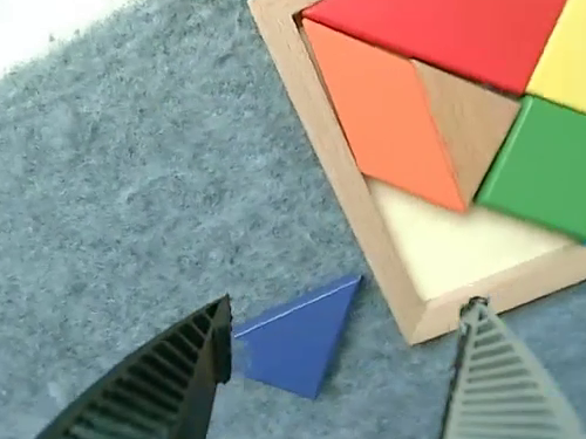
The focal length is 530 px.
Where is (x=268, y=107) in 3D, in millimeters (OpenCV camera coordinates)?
(-7, -34, 163)

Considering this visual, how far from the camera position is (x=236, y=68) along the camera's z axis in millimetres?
160

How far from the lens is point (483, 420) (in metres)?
0.084

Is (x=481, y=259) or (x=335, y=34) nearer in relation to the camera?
(x=335, y=34)

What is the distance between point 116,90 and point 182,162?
2.9cm

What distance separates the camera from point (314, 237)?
0.171m

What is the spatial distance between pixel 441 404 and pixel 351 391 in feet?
0.100

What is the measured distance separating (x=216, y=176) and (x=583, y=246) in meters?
0.112

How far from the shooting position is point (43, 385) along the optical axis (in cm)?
18.3

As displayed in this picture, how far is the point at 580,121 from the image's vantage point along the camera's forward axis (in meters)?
0.153

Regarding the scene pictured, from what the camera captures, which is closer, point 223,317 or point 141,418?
point 141,418

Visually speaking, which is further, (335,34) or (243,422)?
(243,422)

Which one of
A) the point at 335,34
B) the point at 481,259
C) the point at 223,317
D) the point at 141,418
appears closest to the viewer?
the point at 141,418

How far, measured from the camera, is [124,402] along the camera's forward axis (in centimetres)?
9.0

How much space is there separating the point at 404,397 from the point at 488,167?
82 millimetres

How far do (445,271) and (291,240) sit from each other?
0.163ft

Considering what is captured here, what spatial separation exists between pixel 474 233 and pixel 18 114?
0.147 metres

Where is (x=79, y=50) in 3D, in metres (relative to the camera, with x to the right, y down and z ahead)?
(-0.065, -0.051, 0.160)

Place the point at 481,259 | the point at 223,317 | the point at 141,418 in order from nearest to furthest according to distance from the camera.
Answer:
the point at 141,418 → the point at 223,317 → the point at 481,259

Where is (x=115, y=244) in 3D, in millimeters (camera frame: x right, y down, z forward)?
(-59, 8, 172)

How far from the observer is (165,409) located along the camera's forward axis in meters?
0.090

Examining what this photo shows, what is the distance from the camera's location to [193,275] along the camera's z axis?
0.573 feet

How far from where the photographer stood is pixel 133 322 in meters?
0.179
